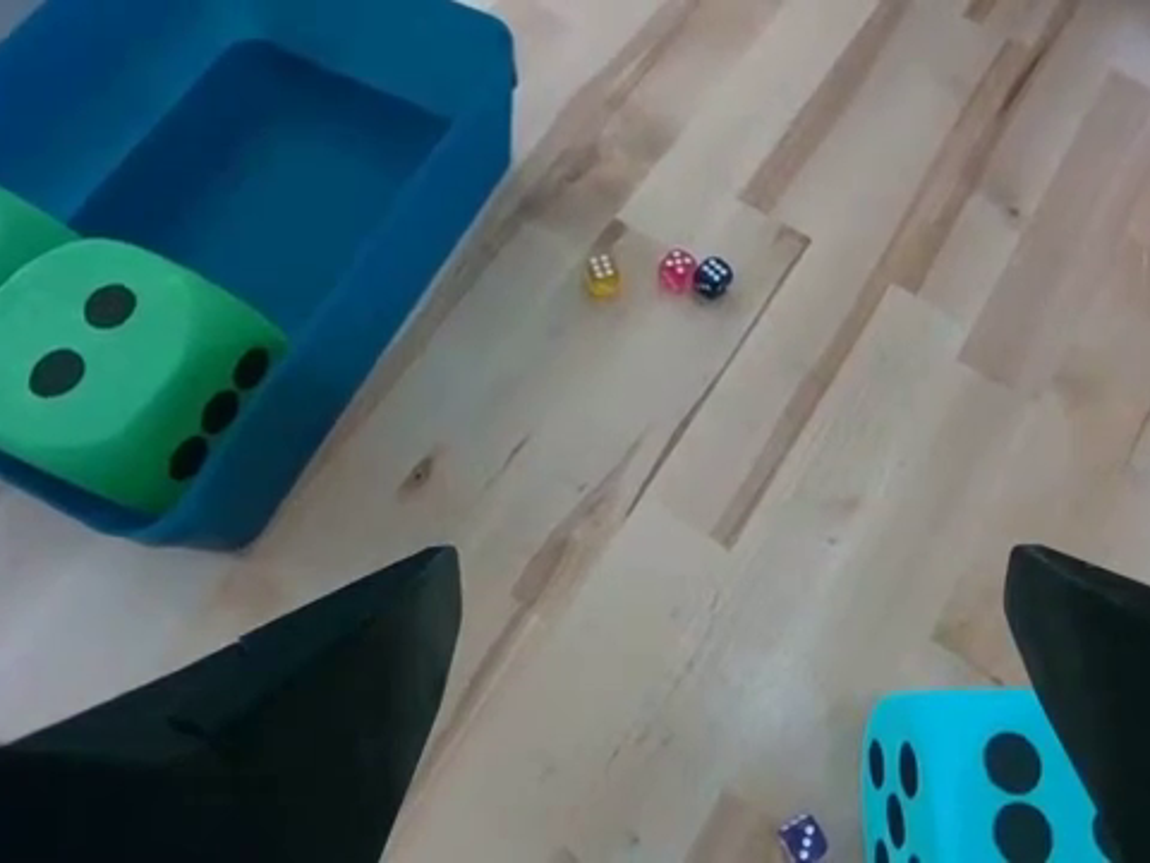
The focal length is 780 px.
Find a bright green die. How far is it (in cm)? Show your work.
Location: (116, 355)
Edges: (57, 475), (164, 260)
Span in the image = √((164 − 57)² + (475 − 260)²) = 240 px
Physical span ≈ 7.9 cm
Distance from the camera = focal length × physical span ÷ span in the image = 780 × 7.9 ÷ 240 = 25.7 cm
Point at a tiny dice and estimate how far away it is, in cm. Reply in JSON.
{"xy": [604, 279], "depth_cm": 35.7}
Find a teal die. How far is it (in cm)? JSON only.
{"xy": [973, 787], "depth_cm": 22.2}
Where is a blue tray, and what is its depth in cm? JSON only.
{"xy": [264, 135], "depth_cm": 38.4}
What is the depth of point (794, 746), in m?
0.30
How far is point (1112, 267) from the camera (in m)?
0.39
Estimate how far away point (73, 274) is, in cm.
26.3
